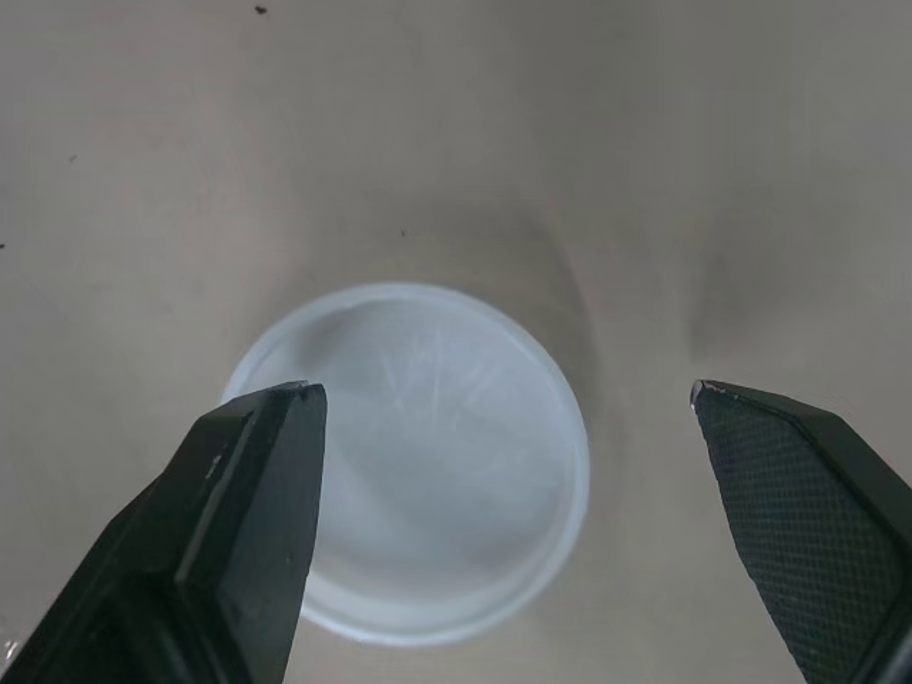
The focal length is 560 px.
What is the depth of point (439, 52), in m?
0.103
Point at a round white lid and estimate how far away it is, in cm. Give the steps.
Position in the image: (413, 472)
Opposite edges: (357, 287), (484, 630)
Span in the image = sqrt((484 - 357)^2 + (630 - 287)^2) = 366 px
True span ≈ 7.1 cm
Depth = focal length * true span / span in the image = 560 * 7.1 / 366 = 10.9 cm
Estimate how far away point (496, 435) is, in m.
0.108
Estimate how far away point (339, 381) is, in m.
0.106
